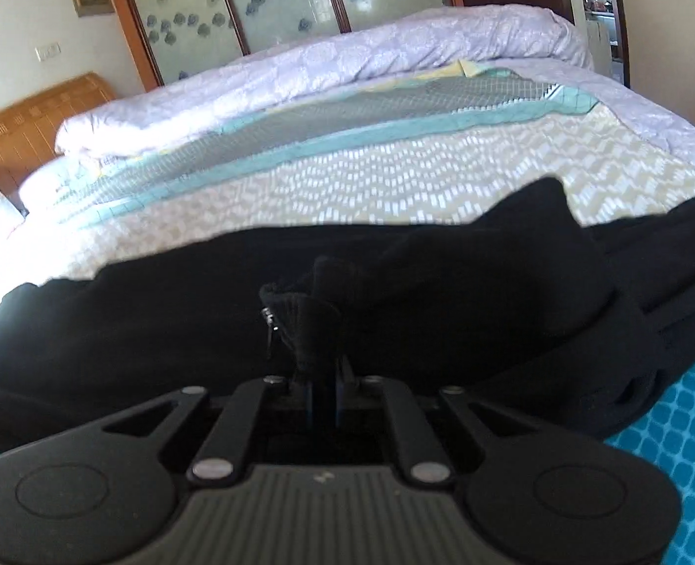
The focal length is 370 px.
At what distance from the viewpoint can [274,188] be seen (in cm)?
40.4

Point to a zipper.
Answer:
(271, 327)

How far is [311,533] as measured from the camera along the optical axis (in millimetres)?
43

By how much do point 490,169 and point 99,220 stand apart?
1.972 ft

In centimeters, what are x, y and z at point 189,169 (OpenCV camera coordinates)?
(-27.4, -19.8, 58.4)

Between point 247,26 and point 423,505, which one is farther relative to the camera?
point 247,26

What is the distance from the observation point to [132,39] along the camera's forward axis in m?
1.68

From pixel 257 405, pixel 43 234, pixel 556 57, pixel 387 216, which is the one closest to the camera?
pixel 257 405

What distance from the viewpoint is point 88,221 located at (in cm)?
54.6

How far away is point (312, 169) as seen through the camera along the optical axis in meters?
0.42

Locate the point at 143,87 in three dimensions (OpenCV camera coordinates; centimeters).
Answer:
(-131.7, -128.3, 190.3)

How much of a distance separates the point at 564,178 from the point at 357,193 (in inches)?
7.55

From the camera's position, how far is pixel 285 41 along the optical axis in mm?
1800

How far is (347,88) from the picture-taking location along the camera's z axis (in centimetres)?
79.5

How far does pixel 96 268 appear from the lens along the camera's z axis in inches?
14.54

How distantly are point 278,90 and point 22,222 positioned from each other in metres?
0.88

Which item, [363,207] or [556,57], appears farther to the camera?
[556,57]

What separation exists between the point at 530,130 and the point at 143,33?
246.3cm
